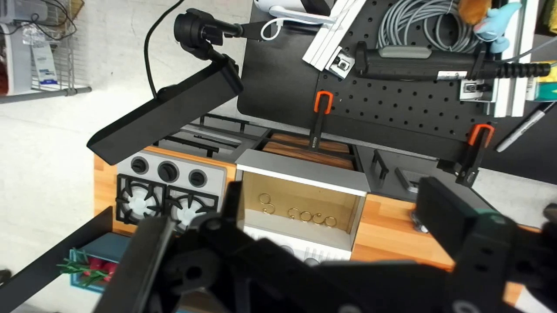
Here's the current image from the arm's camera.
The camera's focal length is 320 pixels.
What distance is the point at (246, 16) from the camera at?
A) 8.030 meters
B) 1.217 meters
C) 2.282 meters
D) 4.281 meters
B) 1.217 meters
What distance is the point at (20, 195) from the camera at?
A) 1.697 meters
B) 2.933 meters
A) 1.697 meters
What distance is the point at (424, 234) from the camera at?
A) 0.442 meters
B) 0.779 meters
C) 1.371 meters
B) 0.779 meters
What distance is the point at (379, 14) from the camera at?
A) 0.764 meters
B) 0.372 meters
C) 1.095 meters
D) 0.534 meters
D) 0.534 meters
What distance is the point at (404, 184) from the camera at?
A) 1.349 meters
B) 0.578 meters
C) 2.061 meters
D) 0.883 meters
D) 0.883 meters
What distance is the point at (298, 66) from the camera at?
A) 0.594 meters
B) 0.283 meters
A) 0.594 meters
Report the depth value at the point at (387, 45).
A) 0.532 meters
B) 0.124 meters
C) 0.327 meters
D) 0.201 meters
A) 0.532 meters
